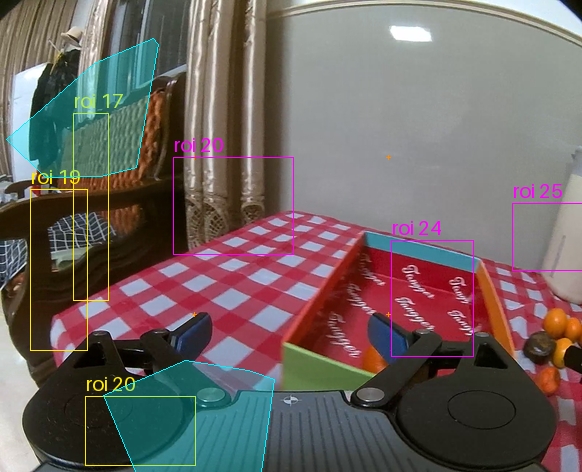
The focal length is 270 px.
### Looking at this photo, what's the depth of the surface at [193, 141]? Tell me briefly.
About 57.6 cm from the camera.

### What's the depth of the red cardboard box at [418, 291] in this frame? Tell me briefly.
It's 32.0 cm away.

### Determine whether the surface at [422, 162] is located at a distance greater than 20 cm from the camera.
Yes.

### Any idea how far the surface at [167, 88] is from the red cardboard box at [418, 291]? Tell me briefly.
About 79.6 cm, straight-line.

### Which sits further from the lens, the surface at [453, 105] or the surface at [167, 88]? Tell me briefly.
The surface at [167, 88] is more distant.

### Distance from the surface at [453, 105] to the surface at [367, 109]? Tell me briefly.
Around 18.6 cm, point to point.

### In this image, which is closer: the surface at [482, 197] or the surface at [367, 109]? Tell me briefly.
The surface at [482, 197] is the nearer one.

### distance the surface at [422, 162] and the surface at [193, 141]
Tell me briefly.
Just about 51.2 cm.

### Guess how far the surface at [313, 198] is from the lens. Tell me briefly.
Roughly 65.0 cm.

